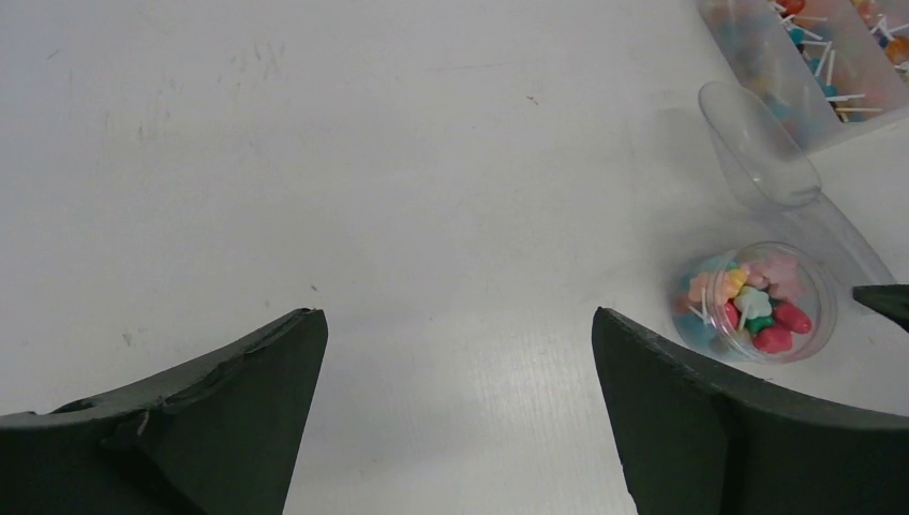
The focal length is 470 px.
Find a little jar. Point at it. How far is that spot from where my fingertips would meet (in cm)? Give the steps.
Where the fingertips would meet: pixel (456, 318), depth ≈ 14.9 cm
Little jar: pixel (753, 299), depth ≈ 32.1 cm
Forward = object depth - fingertip depth = 32.1 - 14.9 = 17.2 cm
Right of the fingertips ≈ 20.5 cm
Down from the fingertips ≈ 0.9 cm
Distance = sqrt(forward^2 + right^2 + down^2) = sqrt(17.2^2 + 20.5^2 + 0.9^2) = 26.8 cm
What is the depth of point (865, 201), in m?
0.396
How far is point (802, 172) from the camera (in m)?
0.399
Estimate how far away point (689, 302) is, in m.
0.352
